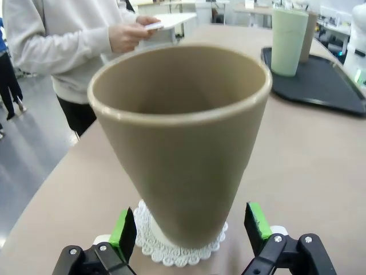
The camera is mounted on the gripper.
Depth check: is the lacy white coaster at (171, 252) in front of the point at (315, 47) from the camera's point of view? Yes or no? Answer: yes
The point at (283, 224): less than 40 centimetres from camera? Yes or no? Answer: yes
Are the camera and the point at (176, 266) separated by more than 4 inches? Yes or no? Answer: yes
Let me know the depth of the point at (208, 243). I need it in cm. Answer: 17.1 centimetres
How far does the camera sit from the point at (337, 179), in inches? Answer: 8.5 inches
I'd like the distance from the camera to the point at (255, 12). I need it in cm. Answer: 174.7 centimetres
